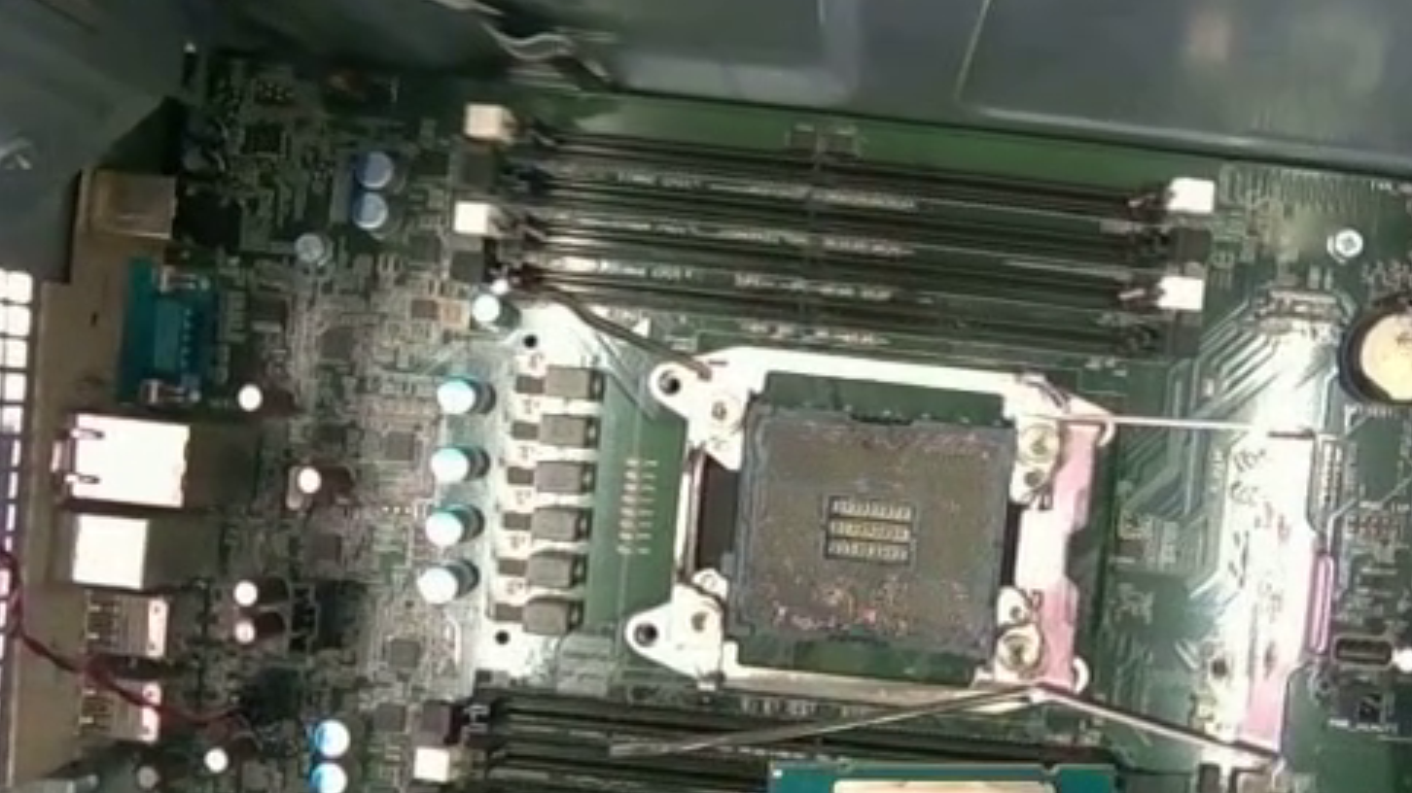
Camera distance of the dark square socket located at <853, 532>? 10.1 inches.
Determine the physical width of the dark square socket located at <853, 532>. 2.3 inches.
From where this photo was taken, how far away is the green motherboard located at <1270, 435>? 10.3 inches.
